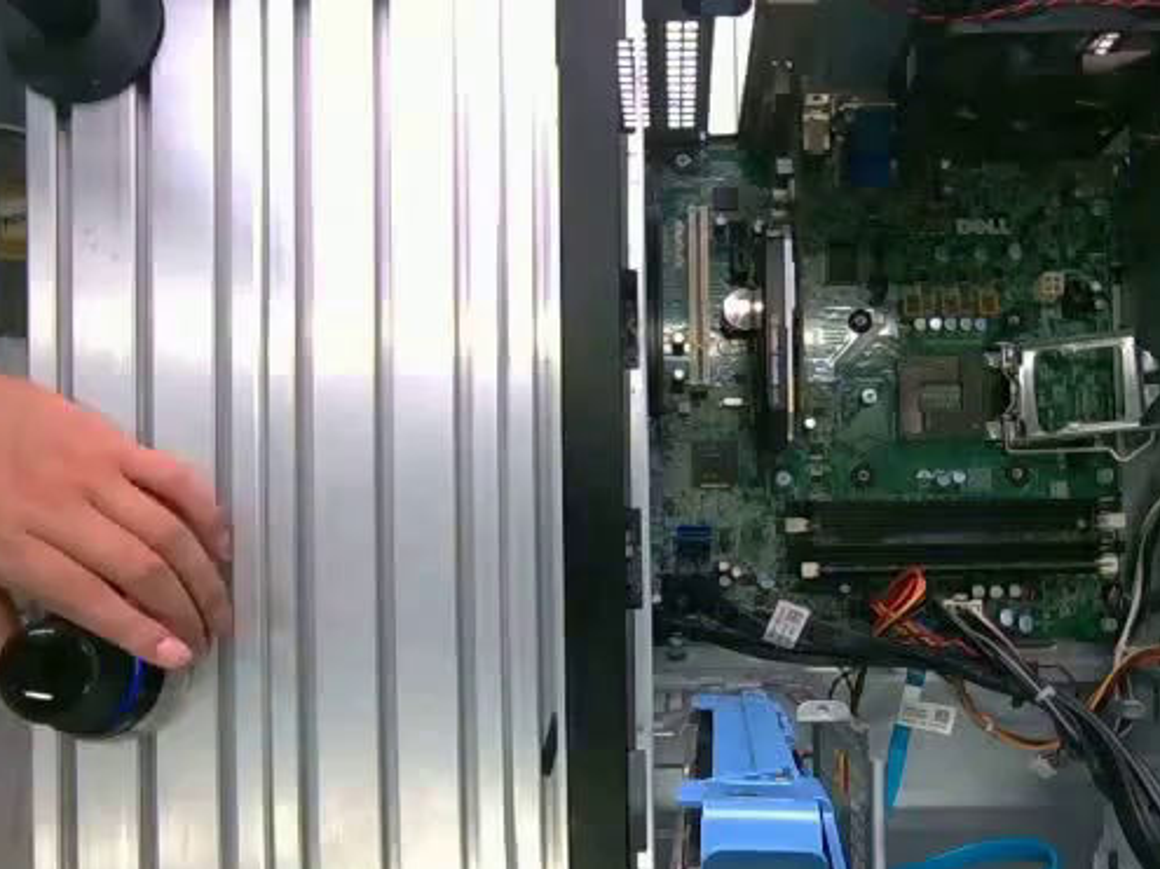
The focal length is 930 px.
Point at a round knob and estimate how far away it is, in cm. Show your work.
Location: (69, 680)
Edge pixels: (52, 729), (98, 639)
Size in the image = sqrt((98 - 52)^2 + (729 - 639)^2) = 101 px
Real size ≈ 4.4 cm
Distance from the camera = focal length * real size / size in the image = 930 * 4.4 / 101 = 40.5 cm
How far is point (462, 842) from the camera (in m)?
0.457
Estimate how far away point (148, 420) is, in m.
0.459
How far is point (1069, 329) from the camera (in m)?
0.448
